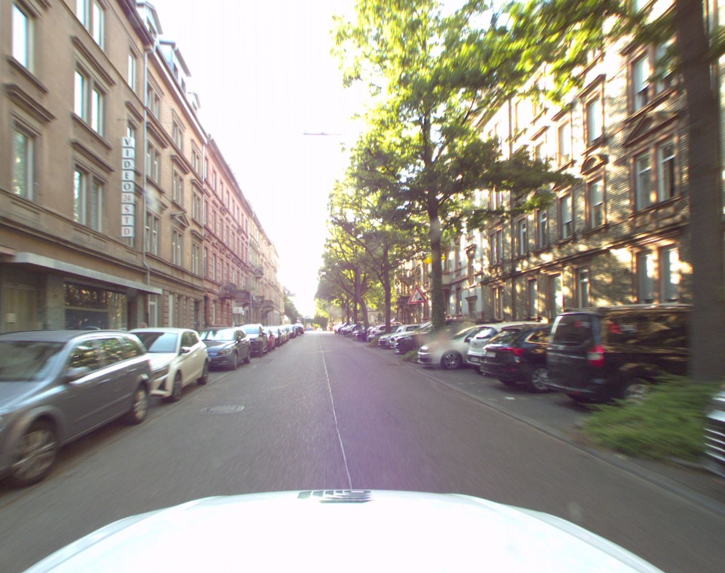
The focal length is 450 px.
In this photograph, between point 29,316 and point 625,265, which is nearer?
point 29,316

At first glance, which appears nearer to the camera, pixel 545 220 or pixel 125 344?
pixel 125 344

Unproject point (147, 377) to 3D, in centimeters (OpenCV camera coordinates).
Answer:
(-356, 147, 703)

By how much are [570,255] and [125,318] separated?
19902 millimetres

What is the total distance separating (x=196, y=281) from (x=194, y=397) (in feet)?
72.2

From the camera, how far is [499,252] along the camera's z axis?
29469 mm

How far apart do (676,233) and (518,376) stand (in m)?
9.40

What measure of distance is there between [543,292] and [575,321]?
56.8ft

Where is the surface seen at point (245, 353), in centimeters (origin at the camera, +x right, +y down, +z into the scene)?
(-452, 255, 1666)

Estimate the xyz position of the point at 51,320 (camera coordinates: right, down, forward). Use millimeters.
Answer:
(-9548, 1026, 12956)

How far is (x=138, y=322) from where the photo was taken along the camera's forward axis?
19612 mm

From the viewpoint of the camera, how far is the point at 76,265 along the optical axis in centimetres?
1458

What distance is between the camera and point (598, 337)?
7.40 m

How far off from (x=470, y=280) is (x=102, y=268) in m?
25.8

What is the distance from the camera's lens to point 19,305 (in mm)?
11940

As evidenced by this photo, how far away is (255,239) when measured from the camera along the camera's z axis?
5913 centimetres

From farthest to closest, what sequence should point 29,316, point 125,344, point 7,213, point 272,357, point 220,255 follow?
point 220,255 → point 272,357 → point 29,316 → point 7,213 → point 125,344

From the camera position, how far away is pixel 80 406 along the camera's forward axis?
490 centimetres

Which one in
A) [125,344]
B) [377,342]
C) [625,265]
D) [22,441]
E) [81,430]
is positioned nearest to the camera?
[22,441]

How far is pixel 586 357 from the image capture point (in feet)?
24.5

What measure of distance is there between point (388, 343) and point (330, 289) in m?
38.9

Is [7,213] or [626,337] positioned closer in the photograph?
[626,337]

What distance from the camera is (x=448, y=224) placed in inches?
730
